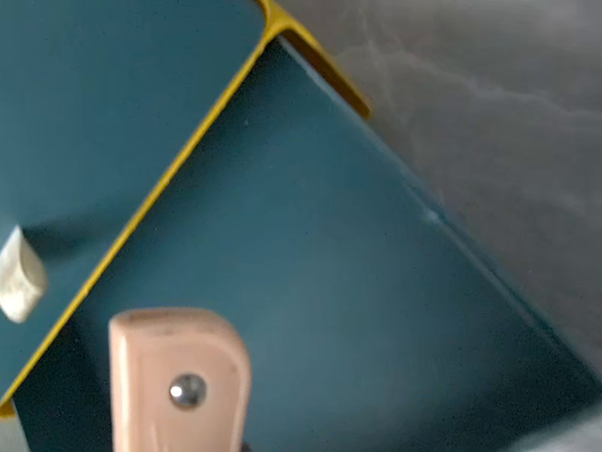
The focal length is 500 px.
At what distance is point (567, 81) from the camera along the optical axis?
19.6 cm

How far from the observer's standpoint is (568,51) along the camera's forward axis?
19.8 centimetres

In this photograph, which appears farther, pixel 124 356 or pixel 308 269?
pixel 308 269

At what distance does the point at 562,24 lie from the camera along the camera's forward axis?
7.88 inches

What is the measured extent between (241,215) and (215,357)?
0.549 feet

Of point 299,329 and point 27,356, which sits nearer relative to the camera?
point 27,356

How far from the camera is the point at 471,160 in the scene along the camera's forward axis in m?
0.20

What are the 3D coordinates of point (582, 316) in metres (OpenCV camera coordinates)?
(0.081, 0.027, 0.178)

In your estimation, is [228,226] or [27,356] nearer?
[27,356]

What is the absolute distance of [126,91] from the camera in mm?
129

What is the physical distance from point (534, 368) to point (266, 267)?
10.0 cm

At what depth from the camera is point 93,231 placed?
0.505ft

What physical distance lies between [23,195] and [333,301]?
0.409 feet

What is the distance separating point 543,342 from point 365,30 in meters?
0.13

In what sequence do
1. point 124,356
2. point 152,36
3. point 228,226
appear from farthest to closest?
point 228,226 → point 152,36 → point 124,356

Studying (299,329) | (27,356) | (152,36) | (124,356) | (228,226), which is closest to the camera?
(124,356)

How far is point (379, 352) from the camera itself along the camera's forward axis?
198mm

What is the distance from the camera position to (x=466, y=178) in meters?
0.20

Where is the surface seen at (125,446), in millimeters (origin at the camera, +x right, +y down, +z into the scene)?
(-24, 29, 65)

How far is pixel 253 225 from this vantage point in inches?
9.02

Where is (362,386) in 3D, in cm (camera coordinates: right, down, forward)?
(2.1, 5.7, 19.7)

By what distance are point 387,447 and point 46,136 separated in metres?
0.15

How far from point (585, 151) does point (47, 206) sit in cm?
16.5
